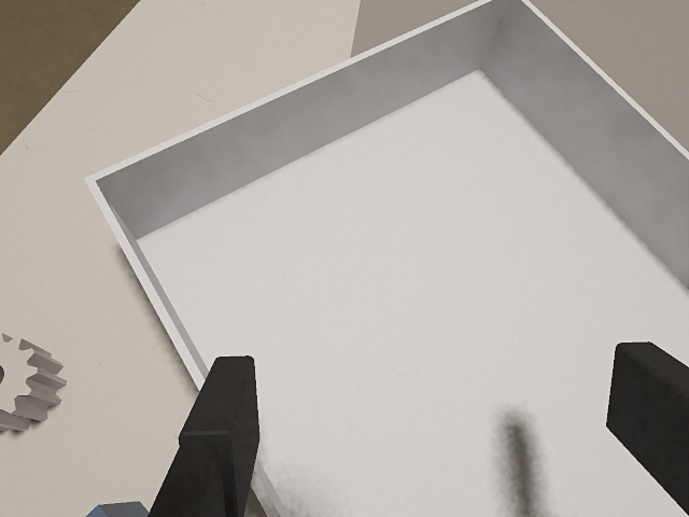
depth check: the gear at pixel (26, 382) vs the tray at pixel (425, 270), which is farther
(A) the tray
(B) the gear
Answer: (A)
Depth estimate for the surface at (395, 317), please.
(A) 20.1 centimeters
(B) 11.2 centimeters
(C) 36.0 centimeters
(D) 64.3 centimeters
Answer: (A)
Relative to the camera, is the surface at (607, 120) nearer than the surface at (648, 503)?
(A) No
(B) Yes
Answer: (A)
